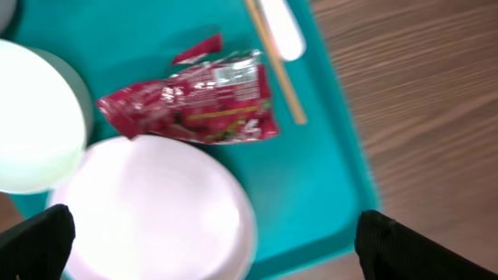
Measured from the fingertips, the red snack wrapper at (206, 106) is 0.146m away.
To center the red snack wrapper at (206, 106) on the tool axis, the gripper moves 0.007m to the left and 0.025m down.
